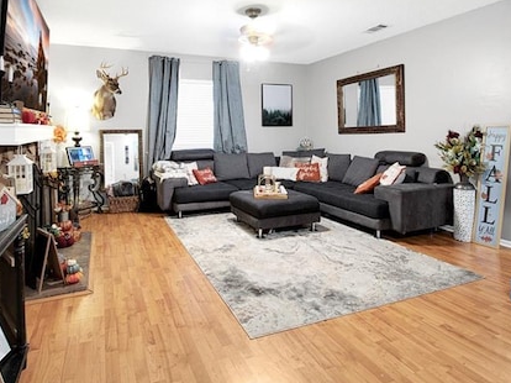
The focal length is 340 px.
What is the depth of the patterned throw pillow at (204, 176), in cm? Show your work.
Endpoints: (193, 176), (215, 176)
Real size ~ 34.5 cm
Apparent size = 215 - 193 = 22 px
Distance = focal length * real size / apparent size = 340 * 34.5 / 22 = 533.2 cm
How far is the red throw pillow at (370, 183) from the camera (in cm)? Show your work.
Endpoints: (354, 193), (382, 174)
Real size ~ 43.6 cm
Apparent size = sqrt((382 - 354)**2 + (193 - 174)**2) = 34 px
Distance = focal length * real size / apparent size = 340 * 43.6 / 34 = 436.0 cm
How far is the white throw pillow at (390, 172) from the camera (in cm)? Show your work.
Endpoints: (380, 176), (405, 176)
Real size ~ 31.8 cm
Apparent size = 405 - 380 = 25 px
Distance = focal length * real size / apparent size = 340 * 31.8 / 25 = 432.5 cm
